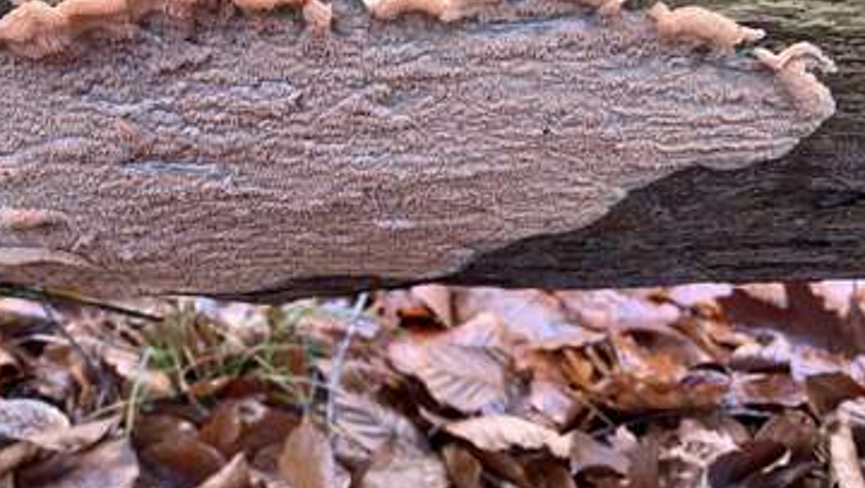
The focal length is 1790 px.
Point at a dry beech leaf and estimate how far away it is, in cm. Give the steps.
Location: (510, 433)
Edges: (445, 426), (570, 443)
Size in the image = sqrt((570 - 445)**2 + (443 - 426)**2) = 126 px
True size ~ 5.9 cm
Distance from the camera = focal length * true size / size in the image = 1790 * 5.9 / 126 = 83.8 cm
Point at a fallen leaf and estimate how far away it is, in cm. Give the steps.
Location: (462, 366)
Edges: (390, 344), (517, 383)
Size in the image = sqrt((517 - 390)**2 + (383 - 344)**2) = 133 px
True size ~ 6.7 cm
Distance from the camera = focal length * true size / size in the image = 1790 * 6.7 / 133 = 90.2 cm
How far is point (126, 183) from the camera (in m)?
0.57
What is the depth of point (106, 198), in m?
0.57
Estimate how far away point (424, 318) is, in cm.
98.7
